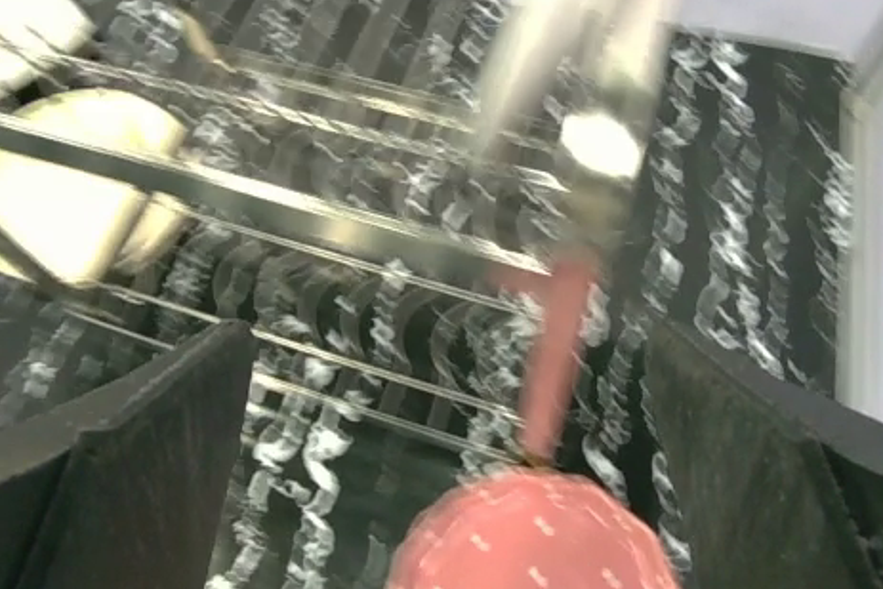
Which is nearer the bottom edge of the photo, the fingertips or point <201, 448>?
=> point <201, 448>
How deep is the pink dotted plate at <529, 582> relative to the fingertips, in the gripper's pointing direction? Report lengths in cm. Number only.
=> 6.7
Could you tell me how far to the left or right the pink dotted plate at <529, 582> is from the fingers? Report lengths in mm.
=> 51 right
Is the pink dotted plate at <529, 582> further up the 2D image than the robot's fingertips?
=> no
